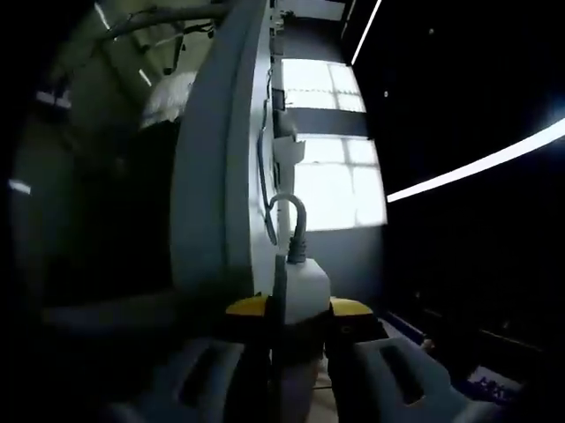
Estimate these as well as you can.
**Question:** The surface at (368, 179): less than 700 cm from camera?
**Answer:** Yes

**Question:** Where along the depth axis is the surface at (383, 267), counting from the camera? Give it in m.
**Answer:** I'd estimate 2.823 m.

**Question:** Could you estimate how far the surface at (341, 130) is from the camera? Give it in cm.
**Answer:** 298.6 cm.

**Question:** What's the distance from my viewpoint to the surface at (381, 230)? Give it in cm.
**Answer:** The surface at (381, 230) sits about 287.6 cm away.

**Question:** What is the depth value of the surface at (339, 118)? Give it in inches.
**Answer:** Approximately 119.2 in.

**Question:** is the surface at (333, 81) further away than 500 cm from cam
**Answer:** No

